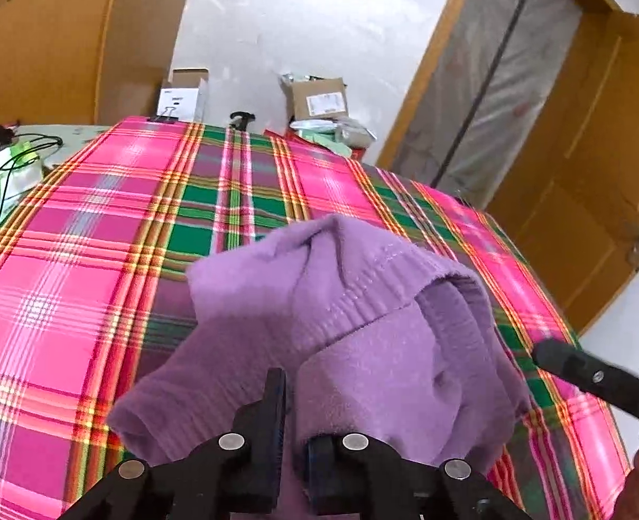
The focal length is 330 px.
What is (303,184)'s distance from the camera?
41.9 centimetres

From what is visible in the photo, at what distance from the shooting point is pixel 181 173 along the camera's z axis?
0.348m

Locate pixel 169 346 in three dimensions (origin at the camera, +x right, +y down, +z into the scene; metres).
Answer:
(-0.093, 0.053, 0.182)

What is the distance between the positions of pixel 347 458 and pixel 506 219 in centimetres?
184.9

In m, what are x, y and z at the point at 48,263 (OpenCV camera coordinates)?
(-0.209, -0.004, 0.188)

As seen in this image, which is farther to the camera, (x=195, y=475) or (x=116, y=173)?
(x=116, y=173)

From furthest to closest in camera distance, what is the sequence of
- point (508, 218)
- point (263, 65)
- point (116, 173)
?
point (508, 218), point (263, 65), point (116, 173)

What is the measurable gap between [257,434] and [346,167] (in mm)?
499

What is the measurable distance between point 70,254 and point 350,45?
4.080 feet

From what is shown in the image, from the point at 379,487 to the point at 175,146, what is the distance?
0.454 metres

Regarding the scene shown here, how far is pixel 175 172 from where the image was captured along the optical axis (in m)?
0.344

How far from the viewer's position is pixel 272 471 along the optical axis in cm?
6.4

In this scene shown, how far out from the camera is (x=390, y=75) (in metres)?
1.142

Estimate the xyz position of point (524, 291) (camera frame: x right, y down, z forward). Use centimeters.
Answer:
(31.9, 4.0, 43.2)

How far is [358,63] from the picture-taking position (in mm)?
1118

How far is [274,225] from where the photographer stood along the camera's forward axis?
31.6 centimetres

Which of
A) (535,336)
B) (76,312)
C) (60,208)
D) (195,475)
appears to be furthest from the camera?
(535,336)

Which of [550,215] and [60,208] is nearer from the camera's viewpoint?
[60,208]

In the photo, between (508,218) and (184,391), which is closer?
(184,391)

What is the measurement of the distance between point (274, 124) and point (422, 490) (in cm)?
136.8

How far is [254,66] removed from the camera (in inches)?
43.71

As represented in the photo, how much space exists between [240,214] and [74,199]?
0.174m

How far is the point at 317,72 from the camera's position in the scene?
1.138 metres
